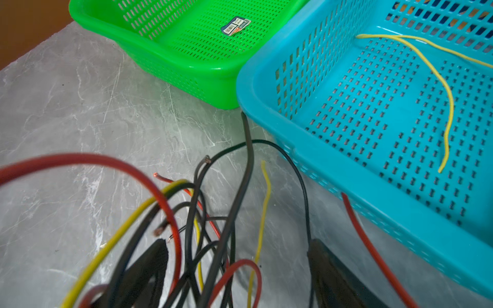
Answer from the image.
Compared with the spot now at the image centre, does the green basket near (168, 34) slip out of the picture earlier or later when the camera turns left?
later

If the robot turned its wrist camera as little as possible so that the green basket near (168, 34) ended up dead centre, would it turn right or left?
left

